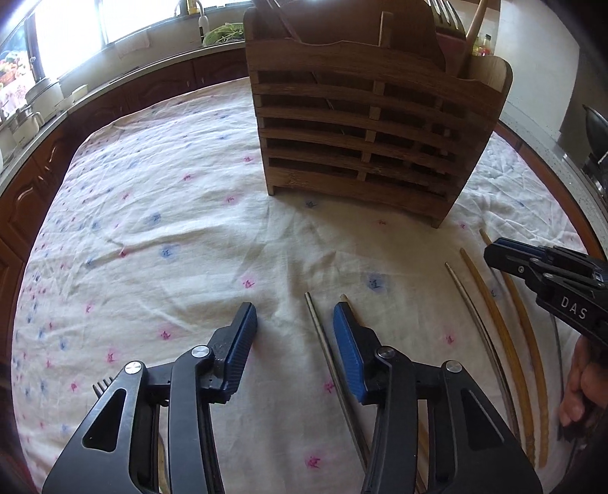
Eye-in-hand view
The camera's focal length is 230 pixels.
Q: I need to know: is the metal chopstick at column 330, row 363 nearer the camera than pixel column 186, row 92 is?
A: Yes.
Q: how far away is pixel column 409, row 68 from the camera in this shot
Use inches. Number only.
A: 3.1
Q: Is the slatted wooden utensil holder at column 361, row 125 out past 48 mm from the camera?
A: Yes.
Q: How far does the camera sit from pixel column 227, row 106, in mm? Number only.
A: 284
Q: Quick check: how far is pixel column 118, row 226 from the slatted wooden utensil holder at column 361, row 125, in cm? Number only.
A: 20.4
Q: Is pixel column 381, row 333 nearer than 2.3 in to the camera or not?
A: No.
